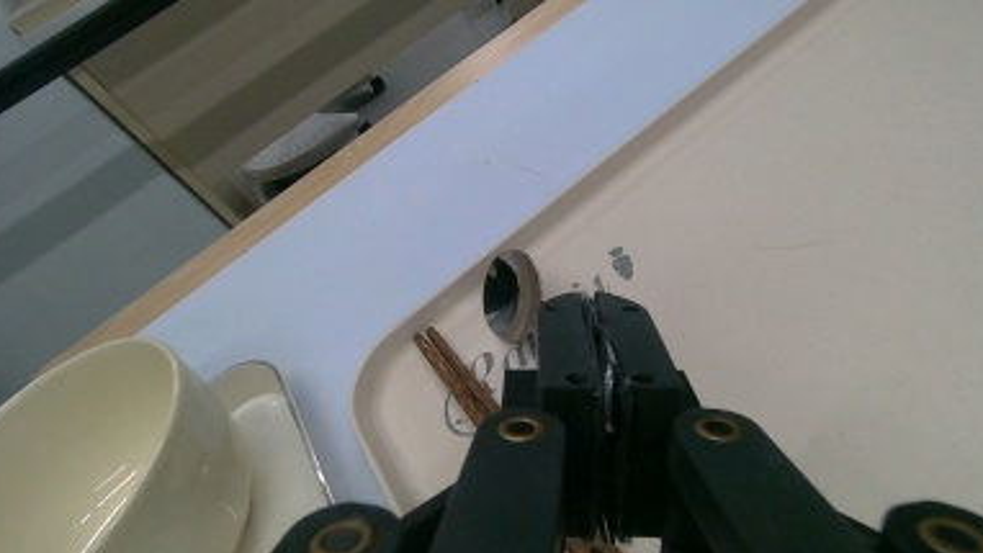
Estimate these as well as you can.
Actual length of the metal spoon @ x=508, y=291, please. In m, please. Best guess, 0.037 metres.
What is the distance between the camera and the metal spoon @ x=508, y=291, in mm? Around 223 millimetres.
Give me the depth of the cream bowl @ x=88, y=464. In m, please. Around 0.233 metres.
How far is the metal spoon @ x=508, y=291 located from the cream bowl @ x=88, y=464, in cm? roughly 19.2 centimetres
